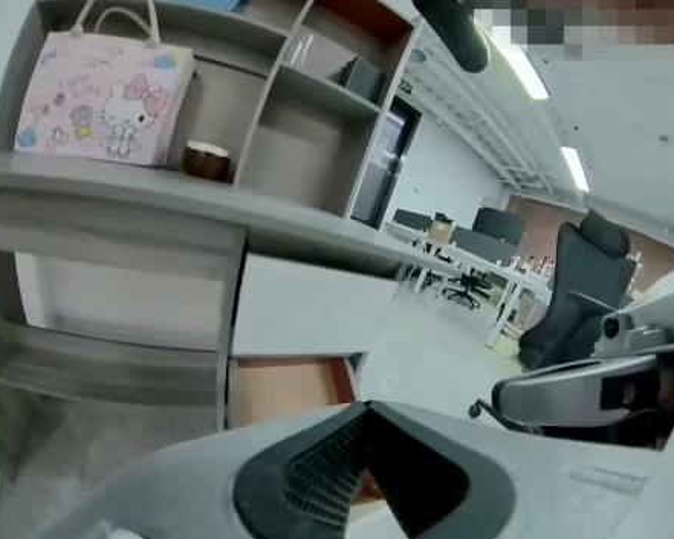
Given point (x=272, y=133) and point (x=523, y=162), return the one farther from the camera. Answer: point (x=523, y=162)
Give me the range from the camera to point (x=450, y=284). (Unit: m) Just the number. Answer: 3.61
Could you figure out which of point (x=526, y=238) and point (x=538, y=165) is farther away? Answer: point (x=526, y=238)
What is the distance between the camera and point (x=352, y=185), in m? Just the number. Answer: 0.54
